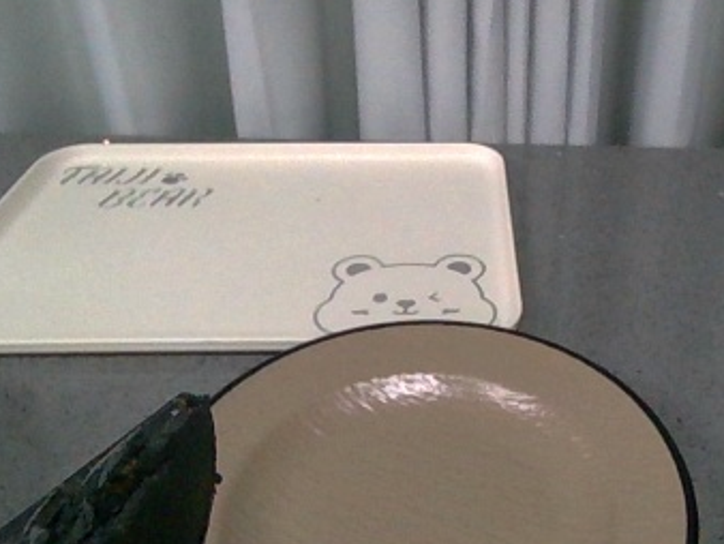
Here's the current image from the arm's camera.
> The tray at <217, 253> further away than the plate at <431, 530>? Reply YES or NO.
YES
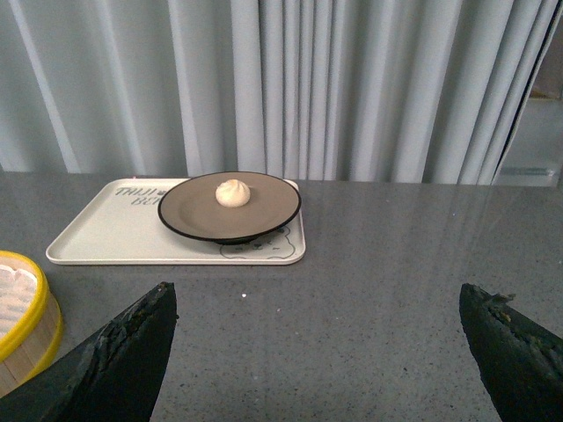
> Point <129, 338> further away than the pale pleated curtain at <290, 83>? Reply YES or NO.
NO
